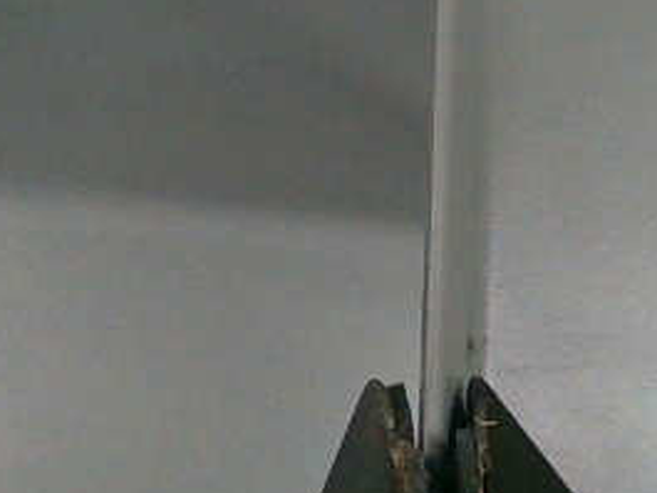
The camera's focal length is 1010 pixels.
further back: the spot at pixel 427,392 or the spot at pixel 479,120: The spot at pixel 479,120.
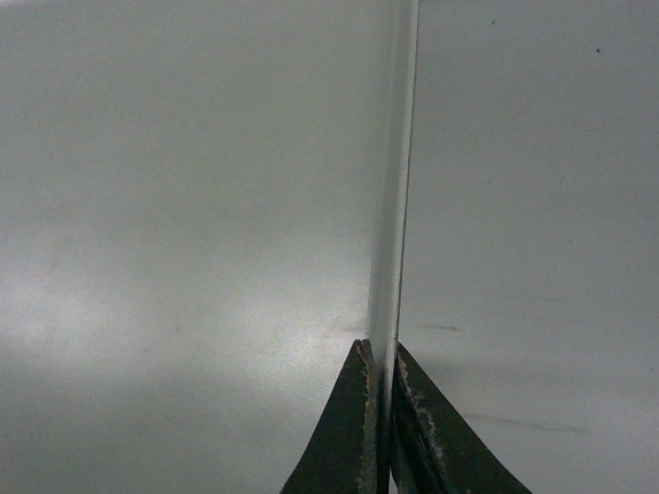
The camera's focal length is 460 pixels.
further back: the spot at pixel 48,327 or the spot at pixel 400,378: The spot at pixel 48,327.
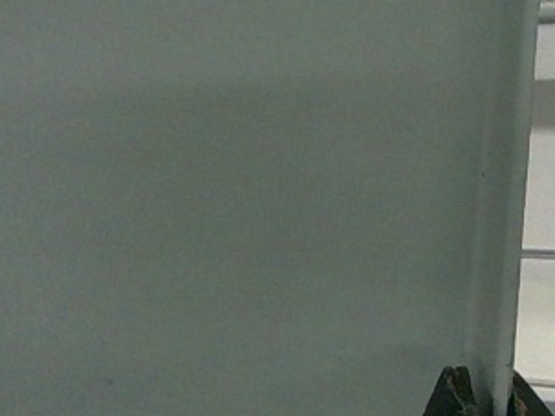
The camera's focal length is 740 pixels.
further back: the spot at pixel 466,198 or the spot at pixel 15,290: The spot at pixel 15,290.
